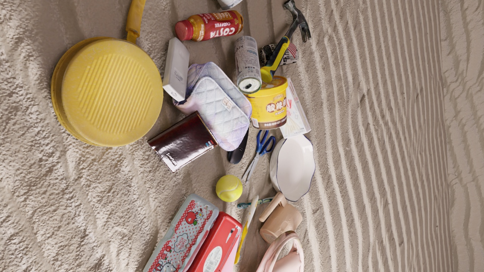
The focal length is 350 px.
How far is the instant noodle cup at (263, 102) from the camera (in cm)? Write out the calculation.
Opposite edges: (274, 76), (274, 128)
True span across the line of sight ≈ 13.7 cm
Span in pixels = 128 - 76 = 52 px
Distance = focal length × true span / span in pixels = 350 × 13.7 / 52 = 92.2 cm
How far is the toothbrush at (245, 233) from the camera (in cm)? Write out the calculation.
Opposite edges: (257, 195), (234, 263)
True span across the line of sight ≈ 19.1 cm
Span in pixels = √((257 - 234)² + (263 - 195)²) = 72 px
Distance = focal length × true span / span in pixels = 350 × 19.1 / 72 = 92.8 cm
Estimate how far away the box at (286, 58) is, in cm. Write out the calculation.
Opposite edges: (259, 56), (298, 52)
True span across the line of sight ≈ 11.3 cm
Span in pixels = √((298 - 259)² + (56 - 52)²) = 39 px
Distance = focal length × true span / span in pixels = 350 × 11.3 / 39 = 101.4 cm
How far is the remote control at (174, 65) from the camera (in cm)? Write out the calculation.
Opposite edges: (178, 39), (173, 98)
True span across the line of sight ≈ 12.2 cm
Span in pixels = √((178 - 173)² + (98 - 39)²) = 59 px
Distance = focal length × true span / span in pixels = 350 × 12.2 / 59 = 72.4 cm
